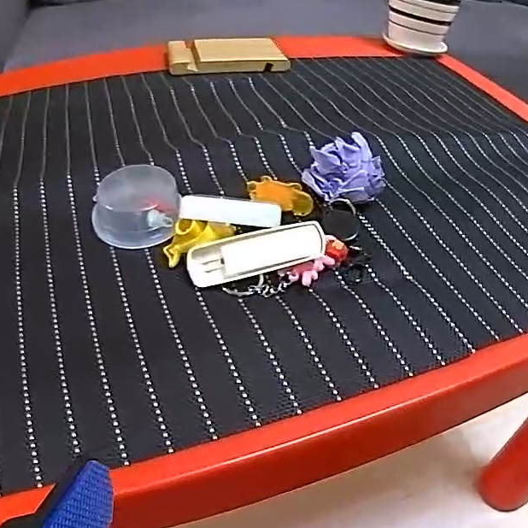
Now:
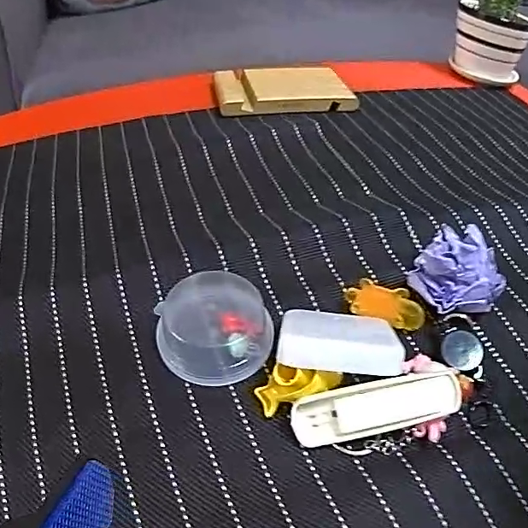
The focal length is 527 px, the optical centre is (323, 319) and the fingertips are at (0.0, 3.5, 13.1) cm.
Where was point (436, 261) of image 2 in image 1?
[323, 158]
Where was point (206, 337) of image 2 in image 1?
[128, 207]
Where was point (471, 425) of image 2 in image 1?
[345, 281]
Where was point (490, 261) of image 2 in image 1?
[374, 162]
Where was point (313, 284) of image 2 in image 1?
[222, 180]
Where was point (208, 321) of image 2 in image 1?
[131, 198]
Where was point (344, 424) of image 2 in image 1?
[230, 268]
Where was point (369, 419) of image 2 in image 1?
[249, 262]
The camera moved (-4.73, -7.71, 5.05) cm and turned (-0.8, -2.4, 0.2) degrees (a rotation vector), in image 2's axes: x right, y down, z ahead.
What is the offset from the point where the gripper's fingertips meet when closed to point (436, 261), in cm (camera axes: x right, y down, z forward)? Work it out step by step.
In image 1: (323, 158)
Lens distortion: small
Without the rotation = (323, 158) rotated by (0.8, 2.4, -0.2) degrees = (345, 150)
Shift in y = 150 - 261 = -111 px
Pixels from centre = 150 - 319 = -169 px
Depth = (focal length · move down - pixels from centre · move ahead) / shift = (527 · (-7.71) - (-169) · 5.05) / (-111) = (-4063.17 - (-853.45)) / (-111) = -3209.72 / (-111) = 28.9 cm
Right of the camera ≈ 6.3 cm
Down from the camera ≈ -3.3 cm
Offset = (right, down, depth) - fingertips = (6.3, -3.3, 28.9) - (0.0, 3.5, 13.1) = (6.3, -6.8, 15.8) cm
Would closing now pinch that exact spot? no
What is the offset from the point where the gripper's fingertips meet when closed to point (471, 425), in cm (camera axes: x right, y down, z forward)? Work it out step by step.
In image 1: (345, 281)
Lens distortion: small
Without the rotation = (345, 281) rotated by (0.8, 2.4, -0.2) degrees = (367, 273)
Shift in y = 273 - 425 = -152 px
Pixels from centre = 273 - 319 = -46 px
Depth = (focal length · move down - pixels from centre · move ahead) / shift = (527 · (-7.71) - (-46) · 5.05) / (-152) = (-4063.17 - (-232.3)) / (-152) = -3830.87 / (-152) = 25.2 cm
Right of the camera ≈ 7.4 cm
Down from the camera ≈ 5.3 cm
Offset = (right, down, depth) - fingertips = (7.4, 5.3, 25.2) - (0.0, 3.5, 13.1) = (7.4, 1.8, 12.1) cm
Would closing now pinch that exact spot? no
